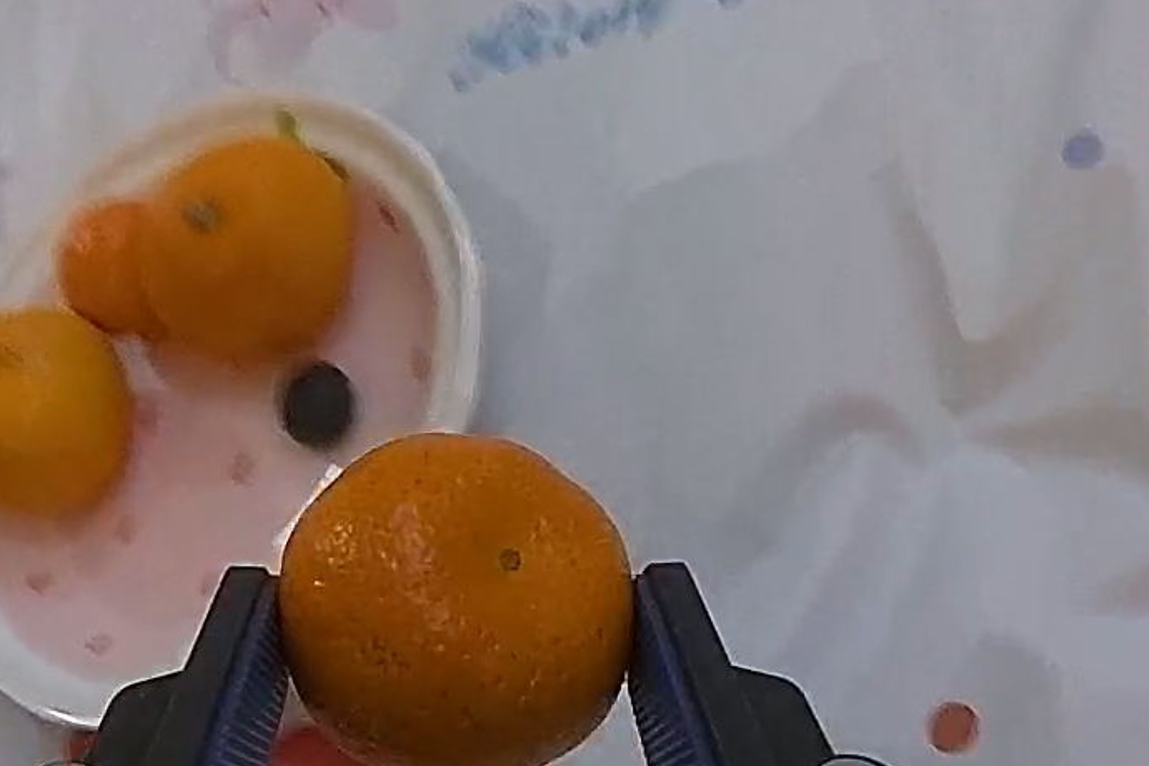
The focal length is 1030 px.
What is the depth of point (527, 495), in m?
0.113
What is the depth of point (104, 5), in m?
0.389
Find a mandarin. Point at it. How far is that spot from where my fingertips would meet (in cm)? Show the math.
Where the fingertips would meet: at (468, 616), depth ≈ 12.9 cm
Mandarin: at (453, 605), depth ≈ 10.5 cm
Forward = object depth - fingertip depth = 10.5 - 12.9 = -2.4 cm
Right of the fingertips ≈ -0.2 cm
Down from the fingertips ≈ -0.8 cm
Straight-line distance = sqrt(forward^2 + right^2 + down^2) = sqrt((-2.4)^2 + (-0.2)^2 + (-0.8)^2) = 2.5 cm
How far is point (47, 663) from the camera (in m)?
0.260
